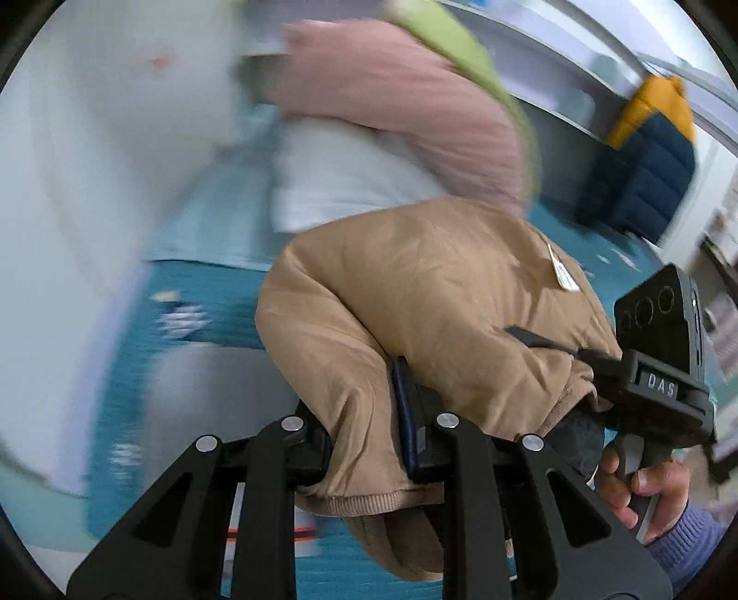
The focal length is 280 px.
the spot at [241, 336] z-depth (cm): 39.4
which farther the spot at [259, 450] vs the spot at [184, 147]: spot at [184, 147]
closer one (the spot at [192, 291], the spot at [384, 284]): spot at [384, 284]
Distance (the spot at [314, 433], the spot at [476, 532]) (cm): 5.8
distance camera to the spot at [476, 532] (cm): 4.1
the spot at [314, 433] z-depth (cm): 8.3
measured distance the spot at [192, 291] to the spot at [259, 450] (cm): 47.9
